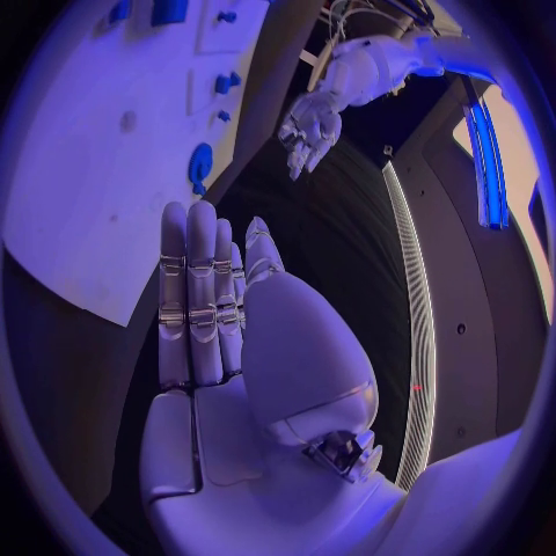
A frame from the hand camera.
What's the range from the camera to the spot at column 173, row 196?
A. 19.6 cm
B. 10.2 cm
A
How far would I have to move to get from the spot at column 173, row 196 to the spot at column 194, row 159 in a straight line?
A. 15.9 cm
B. 5.5 cm
C. 9.4 cm
D. 27.1 cm
B
How far away from the viewer does the spot at column 198, row 147 sit?
A. 79.0 cm
B. 39.5 cm
C. 157.9 cm
D. 19.8 cm
D
What's the z-distance of the spot at column 194, row 159 from the camera?
A. 19.6 cm
B. 182.8 cm
C. 41.2 cm
D. 86.8 cm
A
